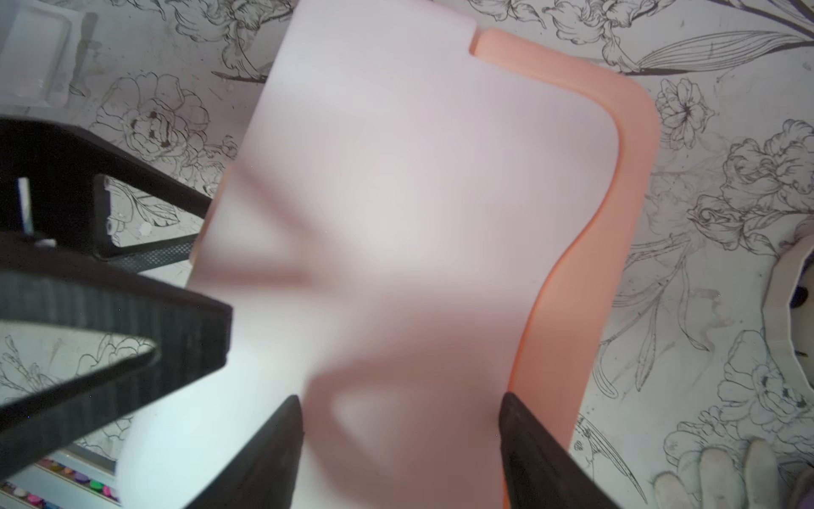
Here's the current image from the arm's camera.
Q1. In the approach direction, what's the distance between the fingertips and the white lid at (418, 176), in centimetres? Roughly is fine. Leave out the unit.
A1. 4

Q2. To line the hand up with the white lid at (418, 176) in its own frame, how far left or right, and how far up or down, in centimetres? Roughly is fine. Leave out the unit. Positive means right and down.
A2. [1, -6]

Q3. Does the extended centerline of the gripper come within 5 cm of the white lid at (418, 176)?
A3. no

